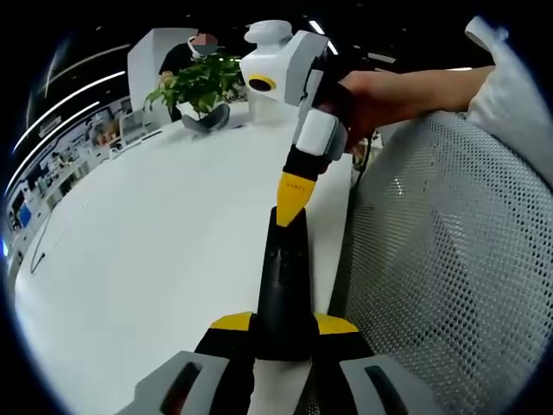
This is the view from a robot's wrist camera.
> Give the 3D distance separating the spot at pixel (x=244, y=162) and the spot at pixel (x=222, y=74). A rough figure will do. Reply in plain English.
The 3D distance between the spot at pixel (x=244, y=162) and the spot at pixel (x=222, y=74) comes to 44 cm.
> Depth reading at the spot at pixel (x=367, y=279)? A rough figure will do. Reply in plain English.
Along the camera's viewing axis, the spot at pixel (x=367, y=279) is 15 cm out.
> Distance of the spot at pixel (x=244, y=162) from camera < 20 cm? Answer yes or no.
No.
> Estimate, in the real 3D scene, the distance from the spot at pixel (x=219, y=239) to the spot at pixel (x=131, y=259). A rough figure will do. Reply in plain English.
The distance of the spot at pixel (x=219, y=239) from the spot at pixel (x=131, y=259) is about 12 cm.
